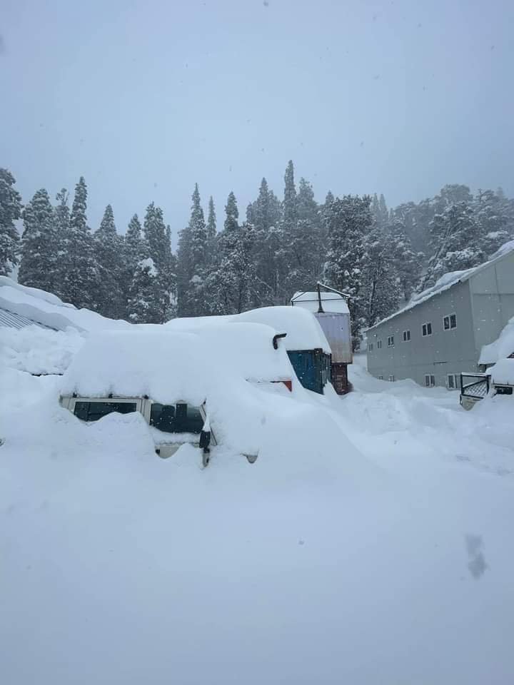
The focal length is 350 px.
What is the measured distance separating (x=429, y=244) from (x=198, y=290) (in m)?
30.0

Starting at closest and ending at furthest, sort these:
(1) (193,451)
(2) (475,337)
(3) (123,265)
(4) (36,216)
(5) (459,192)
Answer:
(1) (193,451), (2) (475,337), (4) (36,216), (3) (123,265), (5) (459,192)

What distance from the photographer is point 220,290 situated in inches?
1339

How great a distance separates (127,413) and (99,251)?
112ft

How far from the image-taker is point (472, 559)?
9.78 ft

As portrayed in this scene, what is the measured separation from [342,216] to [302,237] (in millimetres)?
6777

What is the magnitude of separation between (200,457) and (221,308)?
99.9 ft

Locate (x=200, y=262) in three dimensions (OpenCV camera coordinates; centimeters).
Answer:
(-640, -897, 3903)

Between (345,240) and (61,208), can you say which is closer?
(345,240)

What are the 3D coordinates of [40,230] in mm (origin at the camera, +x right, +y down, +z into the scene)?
(-18093, -9389, 28922)

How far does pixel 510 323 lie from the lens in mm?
14703

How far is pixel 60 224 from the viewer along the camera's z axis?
34.3m

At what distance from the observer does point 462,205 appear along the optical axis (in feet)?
118

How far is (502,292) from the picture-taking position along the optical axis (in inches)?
607

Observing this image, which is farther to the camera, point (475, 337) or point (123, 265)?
point (123, 265)

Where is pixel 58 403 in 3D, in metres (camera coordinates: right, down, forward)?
(-2.43, 0.75, 4.23)

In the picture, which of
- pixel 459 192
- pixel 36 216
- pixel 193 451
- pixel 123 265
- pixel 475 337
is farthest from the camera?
pixel 459 192

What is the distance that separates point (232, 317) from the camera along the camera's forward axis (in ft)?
43.2

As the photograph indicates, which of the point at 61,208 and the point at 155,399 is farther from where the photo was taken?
the point at 61,208

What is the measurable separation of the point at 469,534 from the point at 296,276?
121 feet

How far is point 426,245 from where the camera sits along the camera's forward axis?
5847 centimetres

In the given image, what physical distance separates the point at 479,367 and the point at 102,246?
3303 cm

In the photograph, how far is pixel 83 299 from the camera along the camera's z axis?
29.8 meters
